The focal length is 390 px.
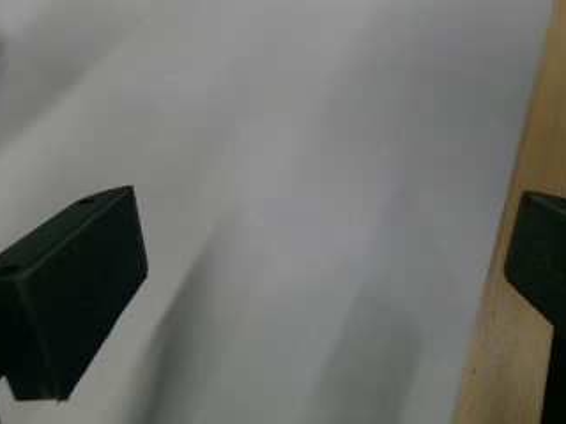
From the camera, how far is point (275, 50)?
177 mm

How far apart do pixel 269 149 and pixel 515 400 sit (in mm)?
117

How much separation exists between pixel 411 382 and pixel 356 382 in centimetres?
1.6

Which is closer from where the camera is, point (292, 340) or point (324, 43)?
point (292, 340)

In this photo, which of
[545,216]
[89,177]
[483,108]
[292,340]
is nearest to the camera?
[545,216]

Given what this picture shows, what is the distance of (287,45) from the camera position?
0.589 feet

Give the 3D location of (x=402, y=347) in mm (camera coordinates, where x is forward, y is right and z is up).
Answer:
(115, 36, -41)

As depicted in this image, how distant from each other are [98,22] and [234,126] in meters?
0.091

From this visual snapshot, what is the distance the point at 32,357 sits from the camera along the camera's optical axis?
0.203 feet

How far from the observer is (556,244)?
76 mm

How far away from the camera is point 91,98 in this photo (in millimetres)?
160

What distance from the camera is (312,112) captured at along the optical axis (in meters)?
0.160

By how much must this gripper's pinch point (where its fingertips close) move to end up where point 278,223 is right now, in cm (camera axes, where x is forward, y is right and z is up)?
(2.3, -1.6, -0.2)

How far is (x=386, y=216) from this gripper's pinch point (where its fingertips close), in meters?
0.034

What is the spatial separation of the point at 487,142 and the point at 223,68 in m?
0.117

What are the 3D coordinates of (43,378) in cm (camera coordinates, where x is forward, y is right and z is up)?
(6.3, -3.9, -2.7)

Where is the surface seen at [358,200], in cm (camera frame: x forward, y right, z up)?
(14.0, 2.8, 0.4)

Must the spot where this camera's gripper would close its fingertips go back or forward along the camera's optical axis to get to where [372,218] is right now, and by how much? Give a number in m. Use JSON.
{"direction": "forward", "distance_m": 0.025}

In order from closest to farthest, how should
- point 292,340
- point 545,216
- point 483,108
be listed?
1. point 545,216
2. point 292,340
3. point 483,108

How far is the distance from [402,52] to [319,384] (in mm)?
151

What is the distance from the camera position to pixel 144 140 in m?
0.150

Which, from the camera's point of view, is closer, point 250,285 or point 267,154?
point 250,285

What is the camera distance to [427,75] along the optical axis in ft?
0.568

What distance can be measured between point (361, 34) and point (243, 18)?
0.058m

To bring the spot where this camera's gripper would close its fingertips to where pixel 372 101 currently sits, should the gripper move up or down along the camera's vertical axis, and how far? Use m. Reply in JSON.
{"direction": "up", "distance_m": 0.050}

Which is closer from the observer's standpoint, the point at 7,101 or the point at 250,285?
the point at 250,285

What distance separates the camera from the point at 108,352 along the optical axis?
113mm
